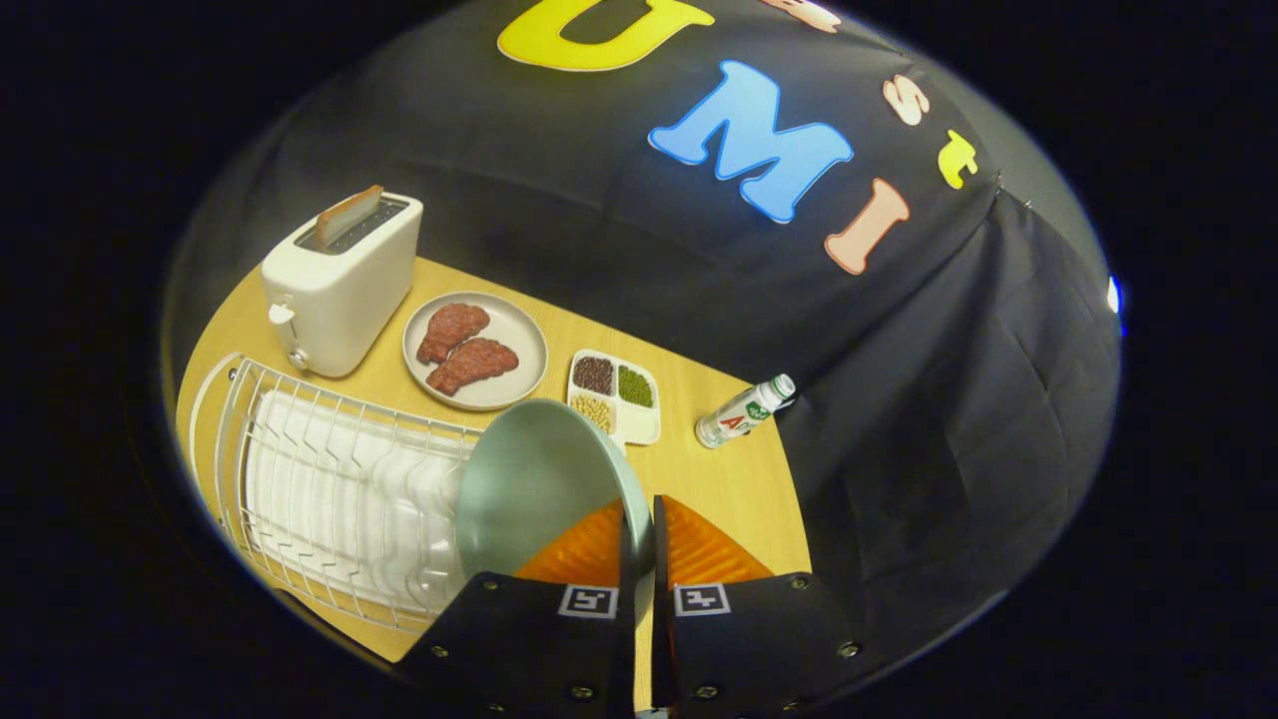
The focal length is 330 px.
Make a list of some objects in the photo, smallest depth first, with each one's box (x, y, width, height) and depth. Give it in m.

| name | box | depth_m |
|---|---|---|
| brown meat piece | [426, 338, 93, 58] | 0.386 |
| brown meat piece | [416, 303, 74, 60] | 0.393 |
| white plate | [402, 292, 146, 118] | 0.463 |
| white bottle | [695, 373, 100, 75] | 0.475 |
| white divided tray | [567, 349, 94, 98] | 0.481 |
| yellow letter | [826, 178, 84, 97] | 0.611 |

